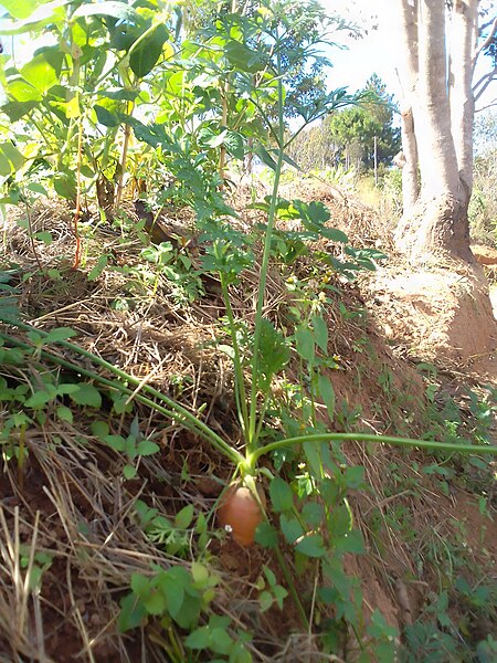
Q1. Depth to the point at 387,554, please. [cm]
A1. ~85.9cm.

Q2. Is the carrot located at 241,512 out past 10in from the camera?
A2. Yes.

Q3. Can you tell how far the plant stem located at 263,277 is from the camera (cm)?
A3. ~81.5cm.

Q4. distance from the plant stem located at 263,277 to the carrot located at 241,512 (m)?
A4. ~0.231m.

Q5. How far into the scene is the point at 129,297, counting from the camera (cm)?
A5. ~89.3cm.

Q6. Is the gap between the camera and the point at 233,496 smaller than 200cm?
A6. Yes.

